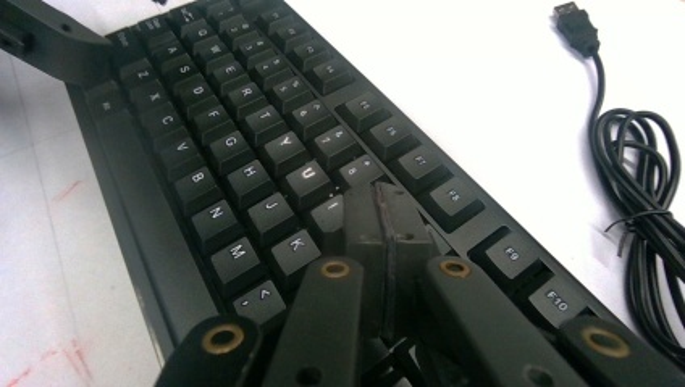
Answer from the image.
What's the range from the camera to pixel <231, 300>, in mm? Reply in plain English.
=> Along the camera's viewing axis, pixel <231, 300> is 116 mm out.
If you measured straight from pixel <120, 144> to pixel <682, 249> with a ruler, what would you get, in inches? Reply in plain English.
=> Going straight from pixel <120, 144> to pixel <682, 249> covers 8.9 in.
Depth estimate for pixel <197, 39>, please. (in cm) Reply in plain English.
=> From the lens, pixel <197, 39> is about 18.5 cm away.
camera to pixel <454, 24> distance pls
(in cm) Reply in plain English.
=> Seen from the camera, pixel <454, 24> lies at a depth of 22.0 cm.
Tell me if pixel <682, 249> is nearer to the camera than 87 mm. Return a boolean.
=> False
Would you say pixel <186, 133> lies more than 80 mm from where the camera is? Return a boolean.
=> True
